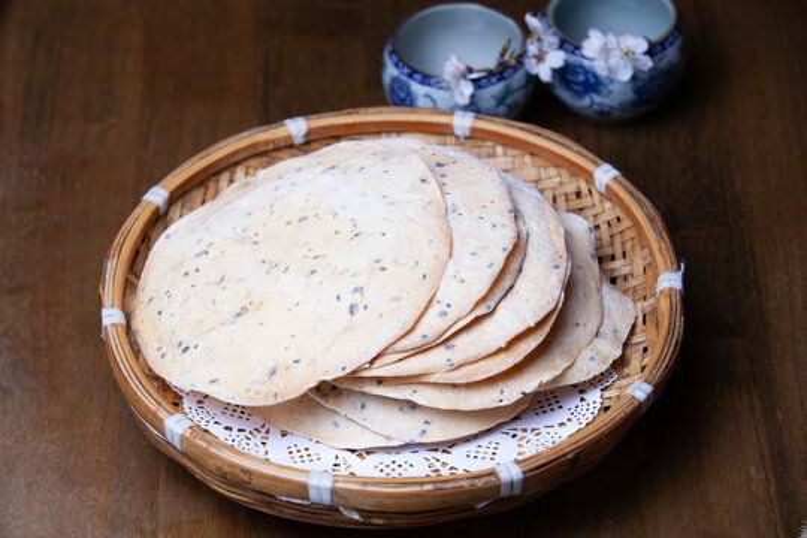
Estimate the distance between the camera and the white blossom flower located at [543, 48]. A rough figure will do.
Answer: Looks like 85 centimetres.
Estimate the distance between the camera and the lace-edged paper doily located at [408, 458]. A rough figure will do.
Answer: Looks like 68 centimetres.
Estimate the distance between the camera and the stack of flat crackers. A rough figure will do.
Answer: Looks like 66 centimetres.
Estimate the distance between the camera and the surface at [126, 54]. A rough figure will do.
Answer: Looks like 93 centimetres.
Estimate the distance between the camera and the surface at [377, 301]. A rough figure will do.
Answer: Looks like 66 centimetres.
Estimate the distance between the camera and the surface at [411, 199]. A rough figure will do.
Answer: Looks like 69 centimetres.
